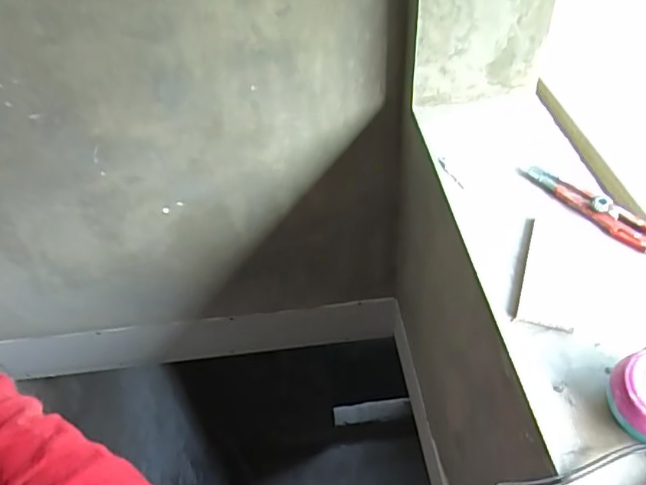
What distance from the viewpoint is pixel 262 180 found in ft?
3.257

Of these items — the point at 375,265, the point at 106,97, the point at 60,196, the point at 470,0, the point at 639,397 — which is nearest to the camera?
the point at 639,397

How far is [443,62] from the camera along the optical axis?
2.648 ft

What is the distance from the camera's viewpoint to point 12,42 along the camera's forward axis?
31.35 inches

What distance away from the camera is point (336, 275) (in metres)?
1.236

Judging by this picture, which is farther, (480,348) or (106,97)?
(106,97)

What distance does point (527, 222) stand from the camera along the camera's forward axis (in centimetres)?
65.9

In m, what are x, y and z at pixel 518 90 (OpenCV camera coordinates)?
(0.294, -0.227, 0.853)

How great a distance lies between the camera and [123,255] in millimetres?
1122

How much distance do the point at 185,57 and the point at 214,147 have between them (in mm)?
173

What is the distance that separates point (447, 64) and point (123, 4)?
0.453 metres

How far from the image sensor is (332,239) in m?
1.152

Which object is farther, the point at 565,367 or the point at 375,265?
the point at 375,265

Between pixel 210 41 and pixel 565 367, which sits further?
pixel 210 41

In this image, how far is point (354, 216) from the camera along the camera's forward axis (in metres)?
1.108

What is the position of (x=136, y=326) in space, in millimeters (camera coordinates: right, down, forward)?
(-426, 191, 1295)

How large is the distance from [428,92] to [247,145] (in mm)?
305

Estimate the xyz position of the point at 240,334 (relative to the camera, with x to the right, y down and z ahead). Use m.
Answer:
(-0.197, 0.220, 1.354)

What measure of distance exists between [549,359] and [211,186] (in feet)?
2.127

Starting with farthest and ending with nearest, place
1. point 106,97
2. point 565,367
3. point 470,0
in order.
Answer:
point 106,97, point 470,0, point 565,367

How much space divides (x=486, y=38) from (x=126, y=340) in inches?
39.85

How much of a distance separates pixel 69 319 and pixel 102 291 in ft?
0.419

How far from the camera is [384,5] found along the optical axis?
777mm
